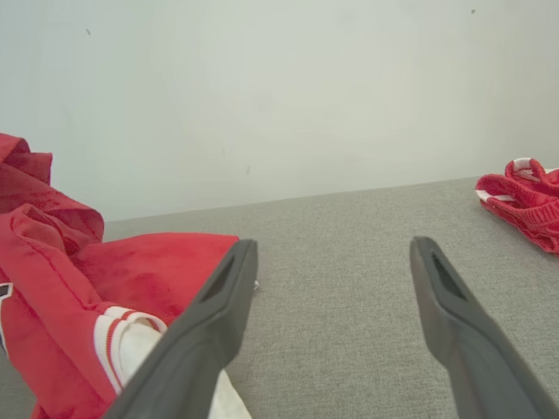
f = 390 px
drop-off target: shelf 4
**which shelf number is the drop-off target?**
Shelf 4

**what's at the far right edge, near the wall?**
A crumpled red garment with white trim

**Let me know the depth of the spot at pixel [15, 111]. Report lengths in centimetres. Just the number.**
70.6

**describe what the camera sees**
Two grey gripper fingers reach over a grey surface with red and white fabric on the left and a smaller red and white bundle at the right, in front of a pale wall.

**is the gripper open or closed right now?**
The gripper is open.

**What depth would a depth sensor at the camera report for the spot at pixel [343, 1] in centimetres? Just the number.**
56.5

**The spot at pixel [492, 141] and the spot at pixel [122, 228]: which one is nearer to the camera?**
spot at pixel [122, 228]

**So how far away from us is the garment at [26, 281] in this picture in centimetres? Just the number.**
23.5

